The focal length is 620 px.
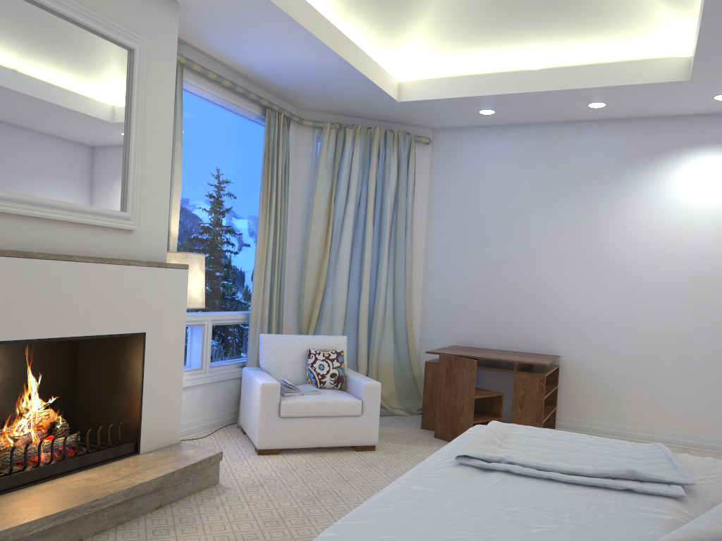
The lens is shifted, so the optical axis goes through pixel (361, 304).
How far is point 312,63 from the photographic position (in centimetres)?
406

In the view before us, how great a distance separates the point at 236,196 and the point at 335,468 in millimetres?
2147

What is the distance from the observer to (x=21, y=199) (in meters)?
2.51

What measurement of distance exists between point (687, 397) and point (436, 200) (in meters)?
2.56

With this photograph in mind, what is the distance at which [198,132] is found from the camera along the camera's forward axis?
13.7 ft

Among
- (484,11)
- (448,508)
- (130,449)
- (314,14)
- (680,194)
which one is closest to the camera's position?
(448,508)

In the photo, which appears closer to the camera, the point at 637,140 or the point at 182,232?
the point at 182,232

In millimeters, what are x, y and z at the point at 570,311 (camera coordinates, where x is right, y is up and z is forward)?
(1702, -57, 5065)

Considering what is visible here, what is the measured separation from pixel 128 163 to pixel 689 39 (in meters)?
3.52

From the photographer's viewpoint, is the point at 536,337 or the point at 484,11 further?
the point at 536,337

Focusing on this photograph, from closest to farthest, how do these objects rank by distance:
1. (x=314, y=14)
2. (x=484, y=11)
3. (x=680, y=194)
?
(x=314, y=14) → (x=484, y=11) → (x=680, y=194)

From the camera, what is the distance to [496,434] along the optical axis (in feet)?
7.38

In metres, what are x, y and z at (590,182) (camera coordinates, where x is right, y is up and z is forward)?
(1.84, 0.98, 5.00)

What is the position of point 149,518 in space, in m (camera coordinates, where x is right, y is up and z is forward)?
(-0.93, -0.94, 2.75)

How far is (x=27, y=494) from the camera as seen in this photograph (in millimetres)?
2476

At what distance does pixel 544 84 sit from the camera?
434 cm

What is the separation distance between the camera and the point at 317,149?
17.2 feet

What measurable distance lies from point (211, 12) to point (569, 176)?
307 centimetres

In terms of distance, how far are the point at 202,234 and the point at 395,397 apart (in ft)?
7.21

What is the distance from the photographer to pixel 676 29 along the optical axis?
3955mm

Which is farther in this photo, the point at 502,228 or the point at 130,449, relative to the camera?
the point at 502,228

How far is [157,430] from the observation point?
3214 mm

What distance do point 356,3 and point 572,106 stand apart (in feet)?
5.99
